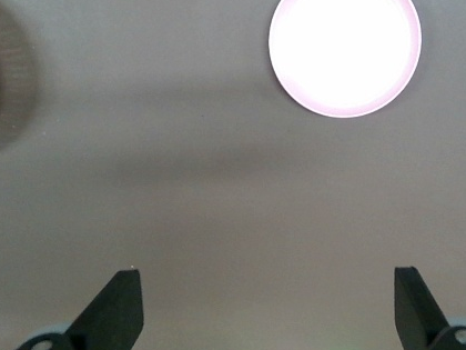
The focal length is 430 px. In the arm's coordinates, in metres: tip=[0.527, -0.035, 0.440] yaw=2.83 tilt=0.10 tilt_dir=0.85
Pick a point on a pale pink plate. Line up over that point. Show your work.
Pale pink plate: pixel (344, 30)
Spot straight below the gripper: (297, 99)
Error right in the image ≈ 0.062 m
Error up in the image ≈ 0.090 m
Image right, in the arm's axes = (cos(yaw), sin(yaw)) = (cos(2.83), sin(2.83)) = (-0.952, 0.307)
Image up, in the arm's axes = (-sin(yaw), cos(yaw)) = (-0.307, -0.952)
Move = error right · image right + error up · image up = 0.062 · (-0.952, 0.307) + 0.090 · (-0.307, -0.952) = (-0.087, -0.067) m
Goal = tip + move = (0.527, -0.035) + (-0.087, -0.067) = (0.440, -0.102) m
Distance to move = √((-0.087)² + (-0.067)²) = 0.110 m
Lined up already (within 0.02 m)? 0.110 ≥ 0.02, so no
